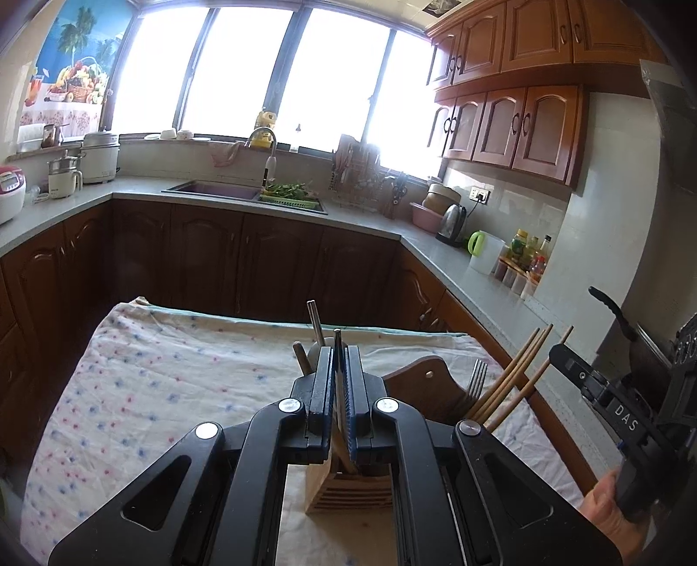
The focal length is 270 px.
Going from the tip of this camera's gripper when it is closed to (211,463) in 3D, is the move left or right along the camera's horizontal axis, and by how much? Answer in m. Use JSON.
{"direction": "left", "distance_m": 0.030}

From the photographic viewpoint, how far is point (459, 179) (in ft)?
5.297

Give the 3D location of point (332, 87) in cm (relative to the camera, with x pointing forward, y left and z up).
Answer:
(144.8, 1.8, 133.3)

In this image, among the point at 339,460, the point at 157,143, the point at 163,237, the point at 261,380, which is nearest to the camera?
the point at 339,460

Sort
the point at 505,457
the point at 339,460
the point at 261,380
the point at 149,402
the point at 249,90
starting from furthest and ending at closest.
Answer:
the point at 249,90
the point at 261,380
the point at 149,402
the point at 339,460
the point at 505,457

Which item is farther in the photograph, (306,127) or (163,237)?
(306,127)

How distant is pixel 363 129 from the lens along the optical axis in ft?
5.259

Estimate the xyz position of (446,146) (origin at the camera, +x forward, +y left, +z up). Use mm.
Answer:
(1306, -641, 800)

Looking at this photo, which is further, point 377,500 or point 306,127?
point 306,127

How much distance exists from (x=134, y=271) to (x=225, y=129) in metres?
1.092

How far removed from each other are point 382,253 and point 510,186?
0.832m

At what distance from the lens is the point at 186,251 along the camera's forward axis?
1.095m

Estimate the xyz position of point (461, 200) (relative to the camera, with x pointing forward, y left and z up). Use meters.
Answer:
(1.569, -0.830, 0.564)

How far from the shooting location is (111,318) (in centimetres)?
34.5

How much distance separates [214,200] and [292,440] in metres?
1.142

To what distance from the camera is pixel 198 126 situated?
1.433 m

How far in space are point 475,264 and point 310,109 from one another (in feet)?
4.582

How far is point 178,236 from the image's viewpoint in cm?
105.5

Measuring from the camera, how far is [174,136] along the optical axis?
4.296 feet

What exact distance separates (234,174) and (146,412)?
4.923 feet

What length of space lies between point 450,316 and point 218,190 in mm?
1340

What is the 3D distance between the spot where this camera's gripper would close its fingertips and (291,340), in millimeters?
323

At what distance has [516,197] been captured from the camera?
1117 mm

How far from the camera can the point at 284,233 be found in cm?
112.9

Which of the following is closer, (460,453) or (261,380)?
(460,453)

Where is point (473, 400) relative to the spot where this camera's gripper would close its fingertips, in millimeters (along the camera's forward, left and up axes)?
(76, -126, -70)

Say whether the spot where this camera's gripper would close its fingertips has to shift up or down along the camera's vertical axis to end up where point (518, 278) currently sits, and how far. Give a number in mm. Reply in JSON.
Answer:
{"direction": "up", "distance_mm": 63}
